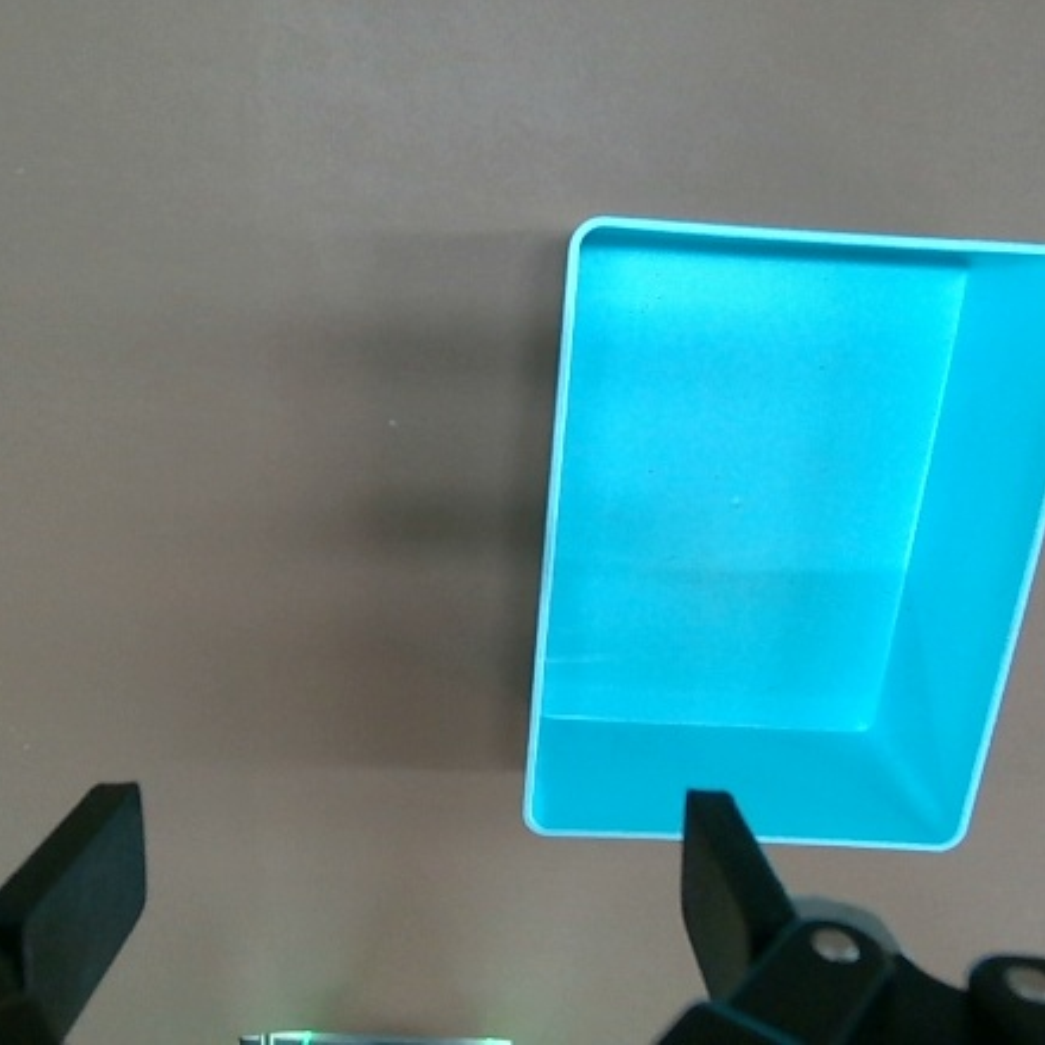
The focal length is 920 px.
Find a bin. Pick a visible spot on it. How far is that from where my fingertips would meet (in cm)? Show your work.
Where the fingertips would meet: pixel (422, 813), depth ≈ 16.4 cm
Bin: pixel (991, 528), depth ≈ 47.3 cm
Forward = object depth - fingertip depth = 47.3 - 16.4 = 30.9 cm
Right of the fingertips ≈ 27.4 cm
Down from the fingertips ≈ -3.4 cm
Total distance = sqrt(forward^2 + right^2 + down^2) = sqrt(30.9^2 + 27.4^2 + (-3.4)^2) = 41.4 cm
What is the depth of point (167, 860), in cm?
61.5
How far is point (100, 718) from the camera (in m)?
0.582
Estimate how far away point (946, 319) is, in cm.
50.9
